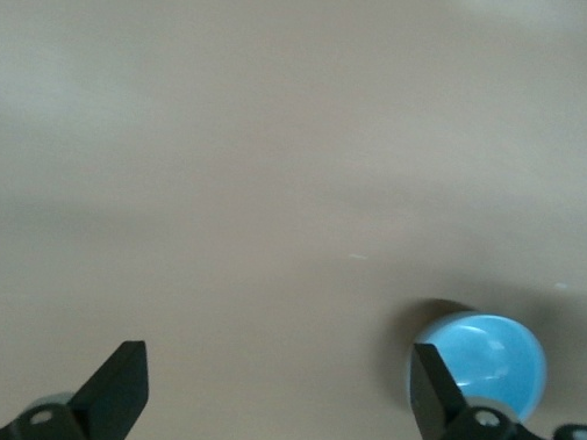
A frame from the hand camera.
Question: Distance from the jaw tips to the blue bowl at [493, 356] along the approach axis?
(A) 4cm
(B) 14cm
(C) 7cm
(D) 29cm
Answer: (D) 29cm

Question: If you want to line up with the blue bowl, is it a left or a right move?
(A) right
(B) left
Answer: (A) right

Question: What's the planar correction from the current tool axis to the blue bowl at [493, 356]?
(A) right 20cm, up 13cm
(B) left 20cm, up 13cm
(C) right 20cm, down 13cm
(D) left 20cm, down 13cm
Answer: (C) right 20cm, down 13cm

